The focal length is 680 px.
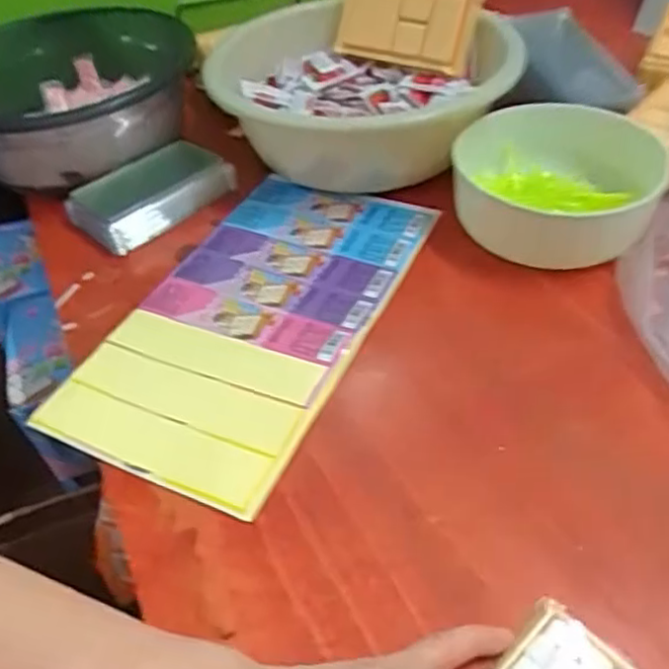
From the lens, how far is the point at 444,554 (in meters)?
0.38

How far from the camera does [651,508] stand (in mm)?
391

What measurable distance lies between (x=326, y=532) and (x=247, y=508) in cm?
5.0

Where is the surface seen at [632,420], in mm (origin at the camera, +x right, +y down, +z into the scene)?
(186, 53, 425)

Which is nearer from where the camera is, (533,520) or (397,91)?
(533,520)

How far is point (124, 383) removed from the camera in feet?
1.57

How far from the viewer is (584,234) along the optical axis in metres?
0.51

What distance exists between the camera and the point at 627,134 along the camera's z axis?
549mm

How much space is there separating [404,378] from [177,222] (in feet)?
0.90

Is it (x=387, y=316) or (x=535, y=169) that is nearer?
(x=387, y=316)

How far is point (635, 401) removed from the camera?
1.422 ft

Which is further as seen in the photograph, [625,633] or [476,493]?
[476,493]

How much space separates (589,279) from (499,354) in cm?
12.3

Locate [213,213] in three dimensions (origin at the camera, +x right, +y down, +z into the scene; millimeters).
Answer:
(-109, -109, 612)

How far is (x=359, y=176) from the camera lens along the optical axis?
60.7 cm

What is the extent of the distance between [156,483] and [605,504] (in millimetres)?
269

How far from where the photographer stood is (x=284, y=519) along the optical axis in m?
0.40

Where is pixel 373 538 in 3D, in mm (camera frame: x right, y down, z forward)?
(22, 115, 387)

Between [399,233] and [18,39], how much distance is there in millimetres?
475

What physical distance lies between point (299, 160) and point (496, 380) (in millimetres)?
275

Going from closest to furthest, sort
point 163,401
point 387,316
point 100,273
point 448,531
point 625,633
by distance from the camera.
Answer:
1. point 625,633
2. point 448,531
3. point 163,401
4. point 387,316
5. point 100,273

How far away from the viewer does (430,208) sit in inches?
23.52

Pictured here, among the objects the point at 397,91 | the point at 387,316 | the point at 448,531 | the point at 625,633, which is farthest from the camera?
the point at 397,91
